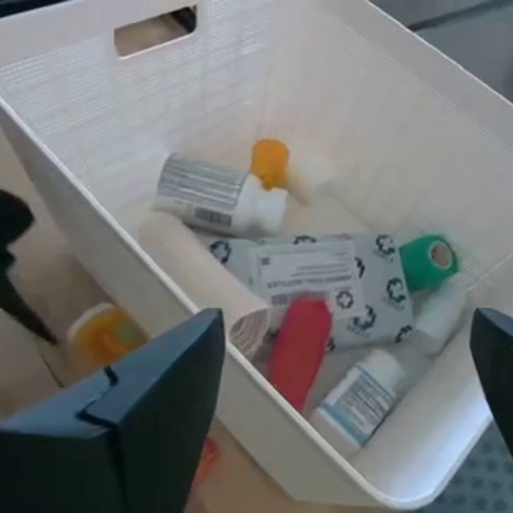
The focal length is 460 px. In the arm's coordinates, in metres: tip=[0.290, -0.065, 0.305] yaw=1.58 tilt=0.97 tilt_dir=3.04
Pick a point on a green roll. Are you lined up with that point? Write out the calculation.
Green roll: pixel (429, 262)
Going straight down, the gripper lands at: (299, 442)
Error right in the image ≈ 0.138 m
Error up in the image ≈ 0.198 m
Image right, in the arm's axes = (cos(yaw), sin(yaw)) = (cos(1.58), sin(1.58)) = (-0.009, 1.000)
Image up, in the arm's axes = (-sin(yaw), cos(yaw)) = (-1.000, -0.009)
Move = error right × image right + error up × image up = 0.138 × (-0.009, 1.000) + 0.198 × (-1.000, -0.009) = (-0.199, 0.136) m
Target = tip + move = (0.290, -0.065) + (-0.199, 0.136) = (0.091, 0.071) m
Distance to move = √((-0.199)² + 0.136²) = 0.241 m
Lined up (within 0.02 m)? 0.241 ≥ 0.02, so no
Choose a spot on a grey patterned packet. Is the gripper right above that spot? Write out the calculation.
Grey patterned packet: pixel (318, 278)
Going straight down, the gripper lands at: (299, 442)
Error right in the image ≈ 0.034 m
Error up in the image ≈ 0.181 m
Image right, in the arm's axes = (cos(yaw), sin(yaw)) = (cos(1.58), sin(1.58)) = (-0.009, 1.000)
Image up, in the arm's axes = (-sin(yaw), cos(yaw)) = (-1.000, -0.009)
Move = error right × image right + error up × image up = 0.034 × (-0.009, 1.000) + 0.181 × (-1.000, -0.009) = (-0.181, 0.032) m
Target = tip + move = (0.290, -0.065) + (-0.181, 0.032) = (0.109, -0.033) m
Distance to move = √((-0.181)² + 0.032²) = 0.184 m
Lined up (within 0.02 m)? 0.184 ≥ 0.02, so no
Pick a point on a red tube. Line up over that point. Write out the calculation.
Red tube: pixel (297, 349)
Going straight down, the gripper lands at: (299, 442)
Error right in the image ≈ 0.015 m
Error up in the image ≈ 0.107 m
Image right, in the arm's axes = (cos(yaw), sin(yaw)) = (cos(1.58), sin(1.58)) = (-0.009, 1.000)
Image up, in the arm's axes = (-sin(yaw), cos(yaw)) = (-1.000, -0.009)
Move = error right × image right + error up × image up = 0.015 × (-0.009, 1.000) + 0.107 × (-1.000, -0.009) = (-0.107, 0.014) m
Target = tip + move = (0.290, -0.065) + (-0.107, 0.014) = (0.183, -0.051) m
Distance to move = √((-0.107)² + 0.014²) = 0.108 m
Lined up already (within 0.02 m)? 0.108 ≥ 0.02, so no
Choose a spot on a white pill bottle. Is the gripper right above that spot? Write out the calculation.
White pill bottle: pixel (205, 191)
Going straight down, the gripper lands at: (299, 442)
Error right in the image ≈ -0.077 m
Error up in the image ≈ 0.241 m
Image right, in the arm's axes = (cos(yaw), sin(yaw)) = (cos(1.58), sin(1.58)) = (-0.009, 1.000)
Image up, in the arm's axes = (-sin(yaw), cos(yaw)) = (-1.000, -0.009)
Move = error right × image right + error up × image up = -0.077 × (-0.009, 1.000) + 0.241 × (-1.000, -0.009) = (-0.240, -0.079) m
Target = tip + move = (0.290, -0.065) + (-0.240, -0.079) = (0.050, -0.144) m
Distance to move = √((-0.240)² + (-0.079)²) = 0.253 m
Lined up (within 0.02 m)? 0.253 ≥ 0.02, so no
